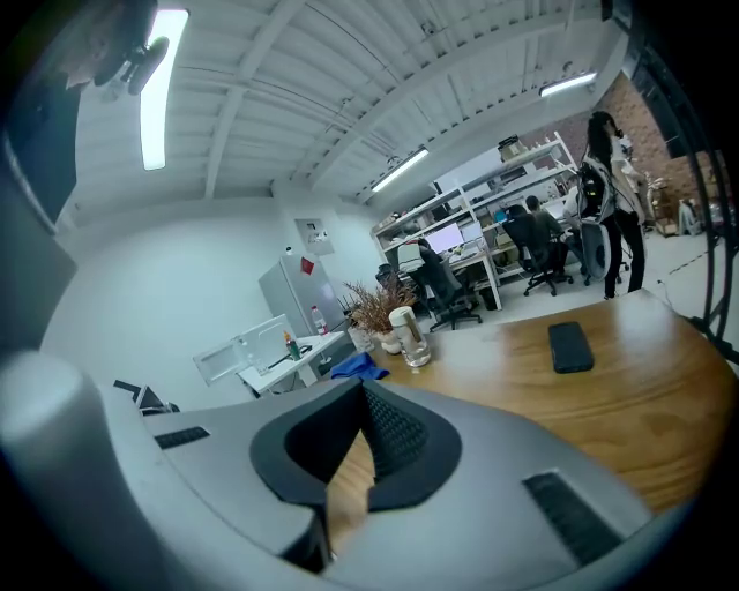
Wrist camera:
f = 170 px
### Report the depth value at the surface at (422, 185). In m, please.
3.26 metres

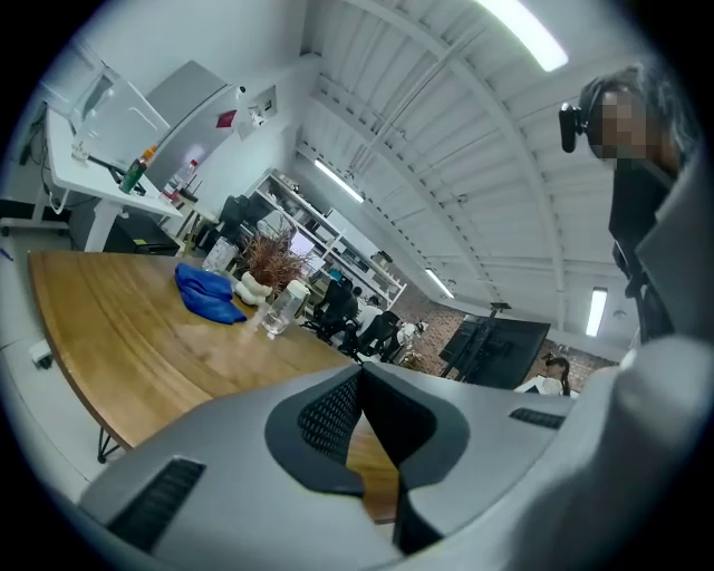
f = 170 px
### Report the depth value at the surface at (425, 262). In m, please.
4.34 metres

